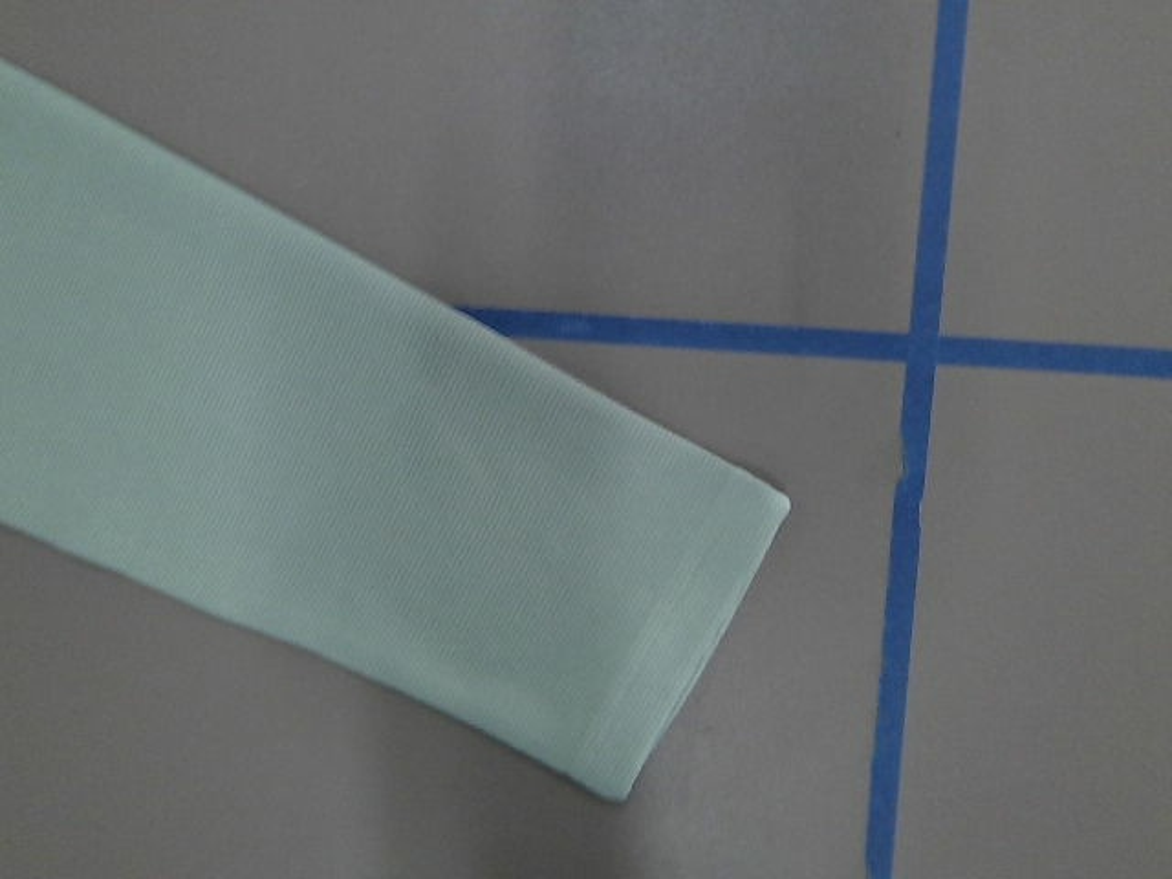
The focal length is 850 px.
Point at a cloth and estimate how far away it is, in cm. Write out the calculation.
Pixel: (249, 422)
Opposite edges: (214, 614), (398, 281)
Size in the image = sqrt((398 - 214)^2 + (614 - 281)^2) = 380 px
True size ≈ 14.1 cm
Distance = focal length * true size / size in the image = 850 * 14.1 / 380 = 31.5 cm
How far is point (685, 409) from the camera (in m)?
0.301
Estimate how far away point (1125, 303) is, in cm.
29.0
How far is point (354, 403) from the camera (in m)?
0.309
